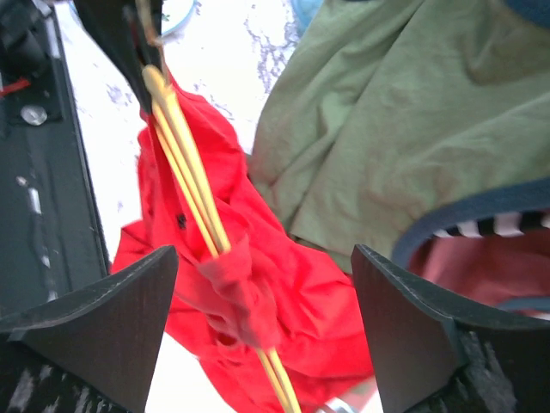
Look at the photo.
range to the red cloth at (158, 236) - 0.437 m
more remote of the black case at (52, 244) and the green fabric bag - The black case
